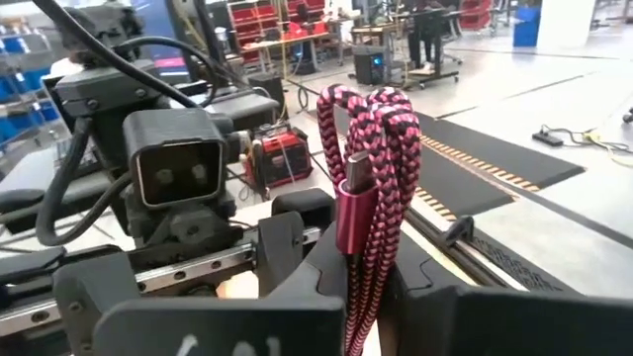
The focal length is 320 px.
Which is closer: pixel <392, 44>, pixel <525, 105>? It's pixel <525, 105>.
Which is closer: pixel <433, 123>, pixel <64, 204>? It's pixel <64, 204>.
Which is closer: pixel <376, 54>, pixel <343, 100>? It's pixel <343, 100>.
Work out how far pixel <343, 100> is from pixel <392, 44>. A rough figure will do. Straight line: 529 cm.
Checking: how far is pixel <72, 329> from my camera right now? A rough figure will do. Looks like 14 cm.
